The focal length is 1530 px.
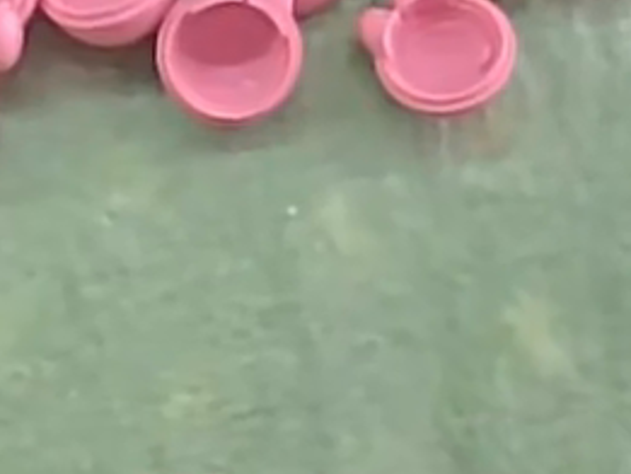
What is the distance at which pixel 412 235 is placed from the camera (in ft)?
1.12

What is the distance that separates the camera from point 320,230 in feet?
1.11

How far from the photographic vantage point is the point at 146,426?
336mm

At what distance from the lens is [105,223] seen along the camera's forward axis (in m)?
0.34

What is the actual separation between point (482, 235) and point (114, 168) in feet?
0.27

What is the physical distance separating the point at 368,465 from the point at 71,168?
0.300ft

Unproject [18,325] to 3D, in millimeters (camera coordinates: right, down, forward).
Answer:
(-64, 19, 337)

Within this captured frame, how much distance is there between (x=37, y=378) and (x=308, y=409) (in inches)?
2.30

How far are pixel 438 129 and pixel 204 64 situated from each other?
0.06 m

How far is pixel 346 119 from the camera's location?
341 mm

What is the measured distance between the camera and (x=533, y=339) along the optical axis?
0.34 metres

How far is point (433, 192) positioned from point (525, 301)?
1.26 inches

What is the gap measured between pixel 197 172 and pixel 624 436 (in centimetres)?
11.2

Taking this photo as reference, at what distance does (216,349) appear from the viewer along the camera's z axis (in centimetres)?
33.9

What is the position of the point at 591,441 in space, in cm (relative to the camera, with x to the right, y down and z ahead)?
(6.2, 4.6, 34.1)

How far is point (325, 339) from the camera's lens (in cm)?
33.9

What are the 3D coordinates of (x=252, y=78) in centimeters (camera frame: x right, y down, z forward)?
(-1.3, -3.4, 32.9)

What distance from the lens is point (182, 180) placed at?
340mm
